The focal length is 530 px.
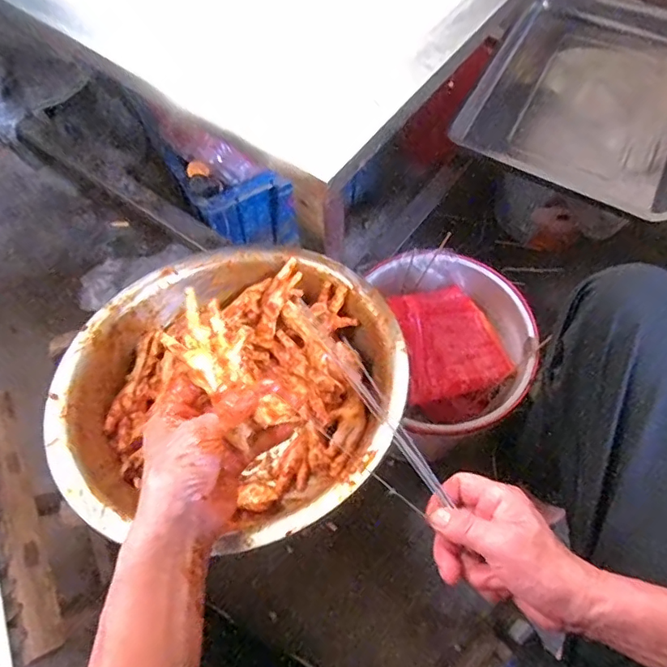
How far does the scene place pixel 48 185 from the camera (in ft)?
3.521

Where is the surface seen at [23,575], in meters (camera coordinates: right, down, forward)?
(-0.295, 0.231, 0.534)

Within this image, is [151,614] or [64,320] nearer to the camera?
[151,614]

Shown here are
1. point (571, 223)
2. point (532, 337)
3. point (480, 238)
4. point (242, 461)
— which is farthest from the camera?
point (480, 238)

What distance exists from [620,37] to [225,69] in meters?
0.729

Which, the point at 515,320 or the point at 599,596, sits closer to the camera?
the point at 599,596

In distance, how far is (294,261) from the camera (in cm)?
56.6

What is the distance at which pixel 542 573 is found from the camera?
1.156 ft

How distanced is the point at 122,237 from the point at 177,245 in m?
0.232

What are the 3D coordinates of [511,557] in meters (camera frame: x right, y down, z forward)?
(0.124, 0.153, 0.358)

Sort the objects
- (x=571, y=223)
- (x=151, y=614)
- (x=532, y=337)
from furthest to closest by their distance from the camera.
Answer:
1. (x=571, y=223)
2. (x=532, y=337)
3. (x=151, y=614)

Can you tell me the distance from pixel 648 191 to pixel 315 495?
666 mm

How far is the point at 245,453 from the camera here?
41.8cm

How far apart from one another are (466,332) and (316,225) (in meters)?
0.244

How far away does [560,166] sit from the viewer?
78.8 centimetres

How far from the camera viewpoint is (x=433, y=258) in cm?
68.3

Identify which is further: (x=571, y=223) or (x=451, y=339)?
(x=571, y=223)

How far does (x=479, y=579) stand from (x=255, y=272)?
370 millimetres

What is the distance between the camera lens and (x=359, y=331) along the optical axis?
54.6 centimetres

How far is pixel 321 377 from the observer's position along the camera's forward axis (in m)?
0.522

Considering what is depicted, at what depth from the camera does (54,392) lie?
491mm

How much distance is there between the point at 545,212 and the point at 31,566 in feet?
2.865

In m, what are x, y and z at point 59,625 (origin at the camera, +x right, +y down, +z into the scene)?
(-0.256, 0.275, 0.524)
